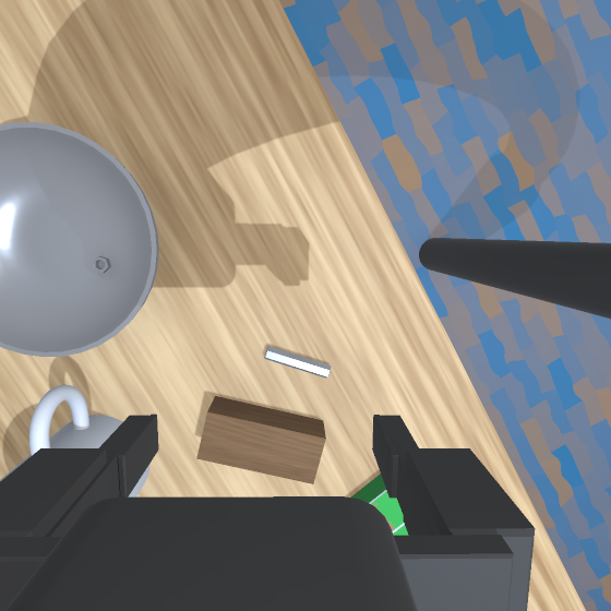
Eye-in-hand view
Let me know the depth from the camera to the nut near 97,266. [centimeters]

29.6 centimeters

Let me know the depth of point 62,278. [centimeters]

29.9 centimeters

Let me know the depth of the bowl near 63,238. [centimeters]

29.5 centimeters

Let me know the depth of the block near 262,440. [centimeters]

29.5 centimeters

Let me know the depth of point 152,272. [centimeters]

26.3 centimeters

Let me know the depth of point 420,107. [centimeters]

114.9 centimeters

